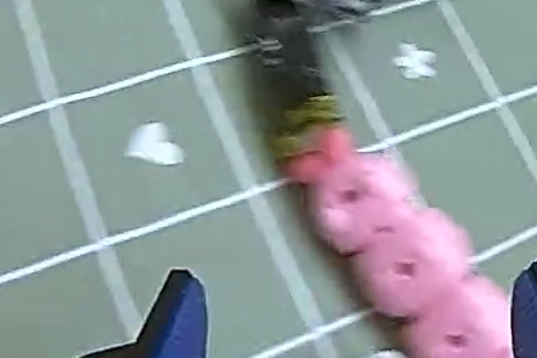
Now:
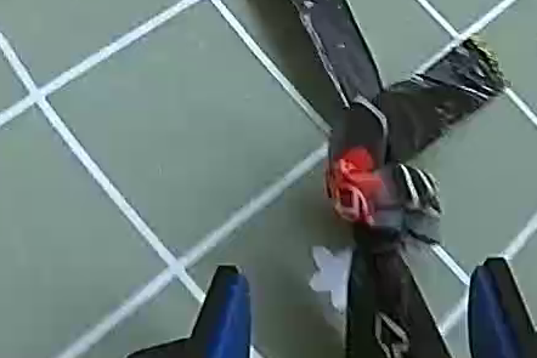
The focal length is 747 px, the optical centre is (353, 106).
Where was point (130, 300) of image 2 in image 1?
out of view
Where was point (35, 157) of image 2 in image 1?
out of view
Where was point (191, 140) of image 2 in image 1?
out of view
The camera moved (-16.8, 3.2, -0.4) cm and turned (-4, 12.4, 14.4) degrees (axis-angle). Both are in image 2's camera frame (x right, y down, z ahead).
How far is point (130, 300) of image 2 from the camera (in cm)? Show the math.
In image 1: out of view, so can't triangulate
Depth: about 13.9 cm
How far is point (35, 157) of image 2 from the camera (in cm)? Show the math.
In image 1: out of view, so can't triangulate
Depth: about 14.5 cm
